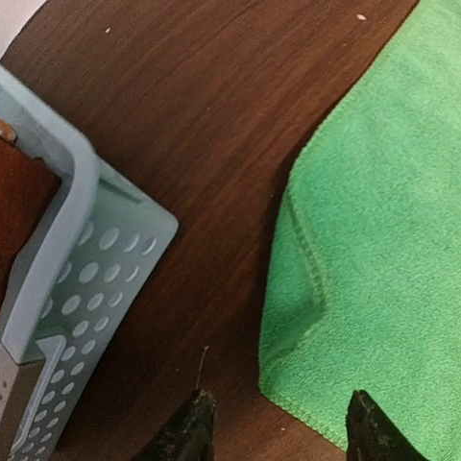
Operator: How far would the fingers have to move in a straight line to touch the rust towel at (8, 189)? Measure in centimeters. Leave out the unit.
Robot: 16.4
Operator: I want to touch the green towel at (422, 288). How should I move, in my own frame? Measure in centimeters.
Robot: 6.6 right / 1.0 up / 5.3 forward
